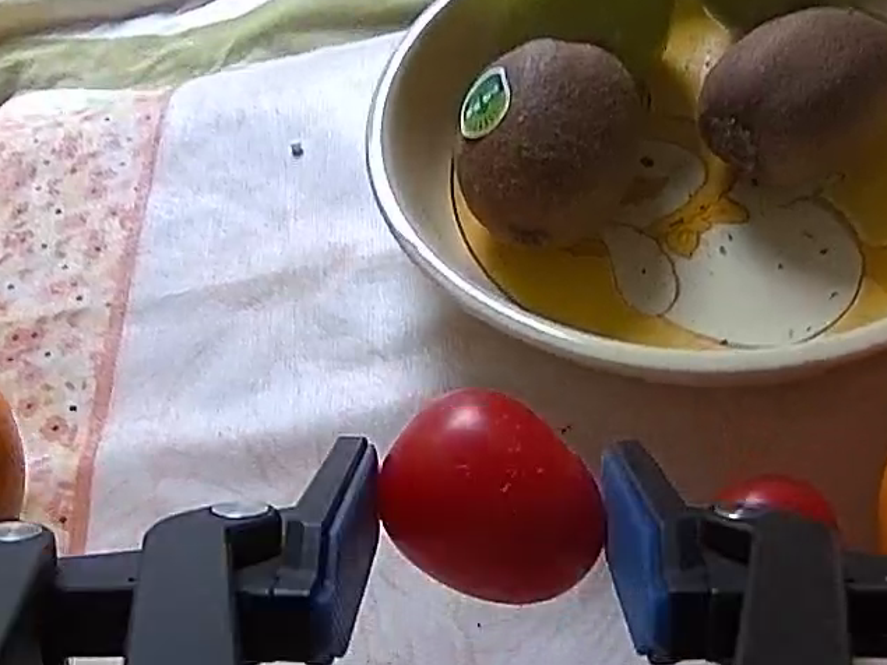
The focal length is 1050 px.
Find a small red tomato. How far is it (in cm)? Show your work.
Position in the image: (485, 496)
Edge pixels: (409, 423), (572, 586)
Size in the image = √((572 − 409)² + (586 − 423)²) = 231 px
Actual size ≈ 3.1 cm
Distance = focal length × actual size / size in the image = 1050 × 3.1 / 231 = 14.1 cm
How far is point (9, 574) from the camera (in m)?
0.082
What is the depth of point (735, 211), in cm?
28.9
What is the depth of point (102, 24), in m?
0.810
